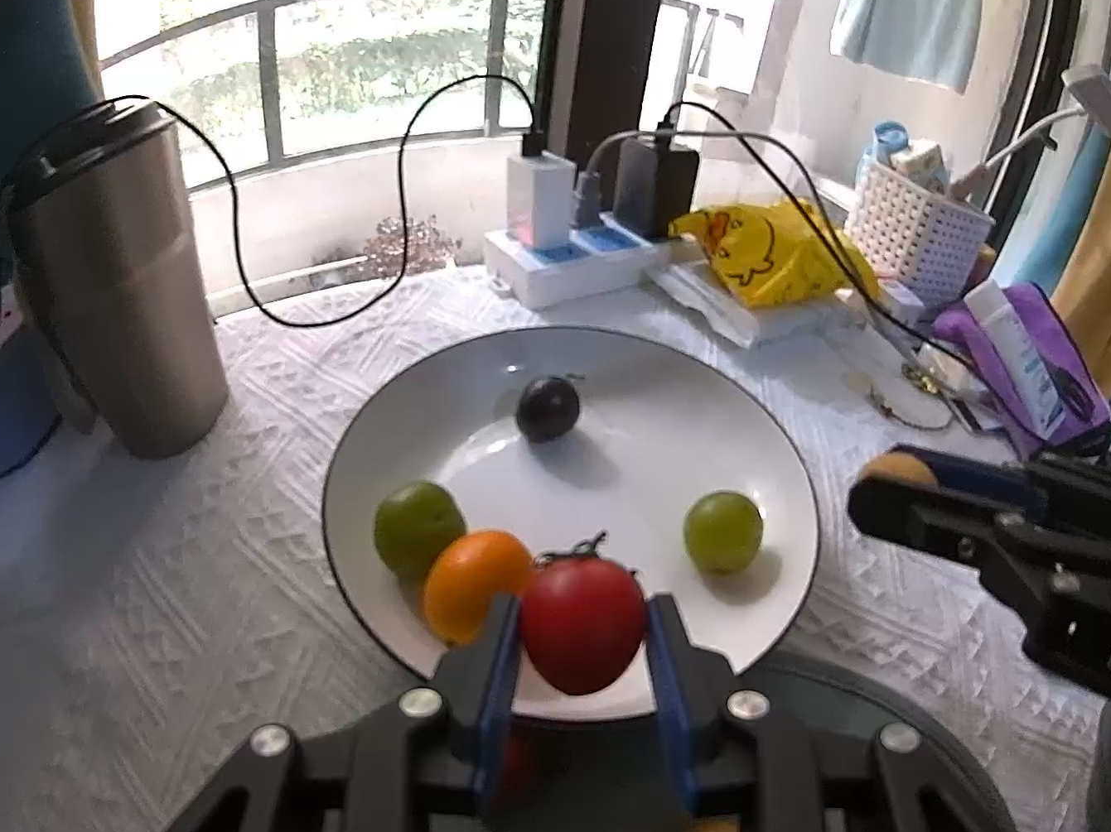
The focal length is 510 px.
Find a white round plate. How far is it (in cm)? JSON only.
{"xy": [668, 432], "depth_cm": 22.0}
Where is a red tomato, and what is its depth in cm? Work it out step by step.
Location: (585, 612)
Endpoints: (583, 555), (583, 694)
Size in pixels = 694 - 555 = 139 px
Physical size ≈ 3.2 cm
Depth = focal length · physical size / size in pixels = 510 · 3.2 / 139 = 11.7 cm
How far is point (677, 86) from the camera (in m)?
1.54
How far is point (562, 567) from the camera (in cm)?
11.4
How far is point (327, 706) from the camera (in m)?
0.14
